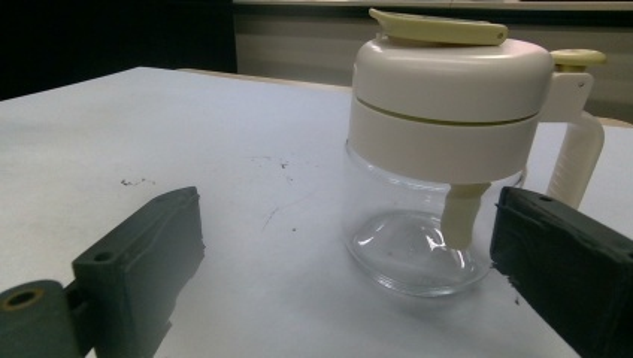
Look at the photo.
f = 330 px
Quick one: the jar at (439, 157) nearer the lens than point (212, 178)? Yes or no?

Yes.

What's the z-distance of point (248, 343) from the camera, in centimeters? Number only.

14.3

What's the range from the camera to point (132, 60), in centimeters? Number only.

96.5

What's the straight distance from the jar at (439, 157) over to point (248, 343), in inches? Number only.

4.5

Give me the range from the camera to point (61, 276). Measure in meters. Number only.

0.177

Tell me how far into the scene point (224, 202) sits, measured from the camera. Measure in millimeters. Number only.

238

